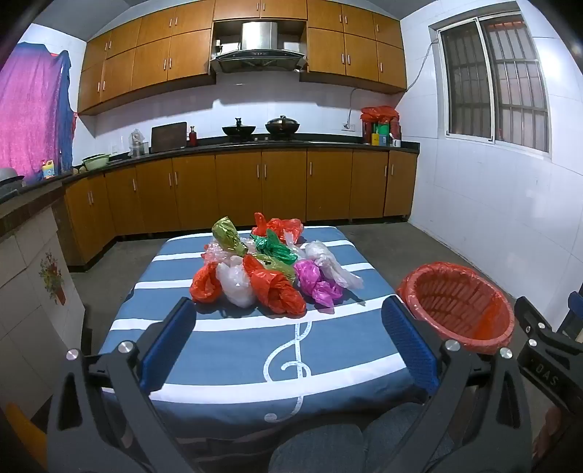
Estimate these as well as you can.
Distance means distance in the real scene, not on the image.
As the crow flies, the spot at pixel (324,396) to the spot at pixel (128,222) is 85.4 in.
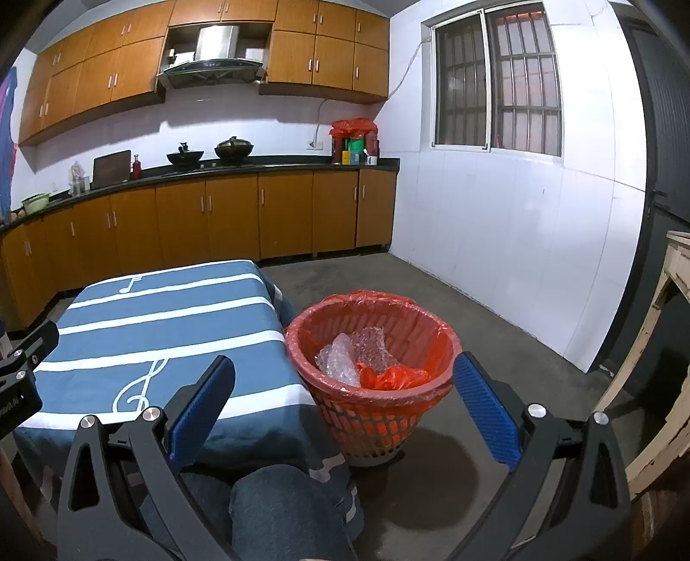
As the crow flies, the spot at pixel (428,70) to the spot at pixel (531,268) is 67.8 in.
